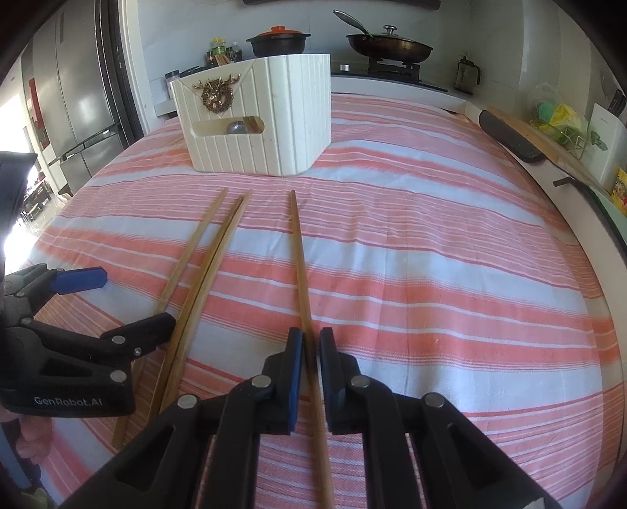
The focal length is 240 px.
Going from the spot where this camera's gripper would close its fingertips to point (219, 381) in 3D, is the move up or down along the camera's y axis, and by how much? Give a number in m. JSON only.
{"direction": "down", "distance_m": 0.022}

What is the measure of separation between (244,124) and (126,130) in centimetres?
84.4

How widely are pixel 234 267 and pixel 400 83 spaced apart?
0.678 meters

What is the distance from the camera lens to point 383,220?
0.183 metres

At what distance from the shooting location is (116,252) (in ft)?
0.583

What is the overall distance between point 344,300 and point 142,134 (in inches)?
37.46

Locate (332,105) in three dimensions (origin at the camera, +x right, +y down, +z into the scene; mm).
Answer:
(50, -356, 429)

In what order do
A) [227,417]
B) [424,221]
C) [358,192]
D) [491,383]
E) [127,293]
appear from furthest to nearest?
1. [358,192]
2. [424,221]
3. [127,293]
4. [491,383]
5. [227,417]

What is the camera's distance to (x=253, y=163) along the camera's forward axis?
0.226m

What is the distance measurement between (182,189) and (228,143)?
7.3cm

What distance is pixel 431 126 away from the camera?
352 mm

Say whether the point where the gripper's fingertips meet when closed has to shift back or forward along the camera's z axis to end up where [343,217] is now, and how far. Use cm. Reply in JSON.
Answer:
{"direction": "forward", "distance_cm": 5.7}

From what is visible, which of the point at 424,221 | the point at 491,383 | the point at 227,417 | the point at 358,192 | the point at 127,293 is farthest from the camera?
the point at 358,192

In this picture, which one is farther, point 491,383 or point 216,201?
point 216,201

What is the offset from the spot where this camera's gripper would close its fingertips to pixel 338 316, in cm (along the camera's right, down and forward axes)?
(1.6, -1.1, 0.5)

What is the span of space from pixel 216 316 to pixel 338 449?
0.330 ft

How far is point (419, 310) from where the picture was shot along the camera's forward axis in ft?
0.432

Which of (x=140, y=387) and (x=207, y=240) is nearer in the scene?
(x=140, y=387)

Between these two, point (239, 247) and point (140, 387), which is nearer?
point (140, 387)

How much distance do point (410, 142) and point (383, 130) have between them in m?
0.055

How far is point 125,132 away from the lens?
605mm

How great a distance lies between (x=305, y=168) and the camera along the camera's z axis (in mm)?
234

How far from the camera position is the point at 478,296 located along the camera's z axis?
0.134 meters

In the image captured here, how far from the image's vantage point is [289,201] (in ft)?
0.662

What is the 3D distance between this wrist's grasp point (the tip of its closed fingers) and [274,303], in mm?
30

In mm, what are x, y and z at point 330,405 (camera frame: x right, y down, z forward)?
(7, 43, 68)

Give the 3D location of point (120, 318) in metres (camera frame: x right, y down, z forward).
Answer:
(-0.138, 0.035, 0.133)
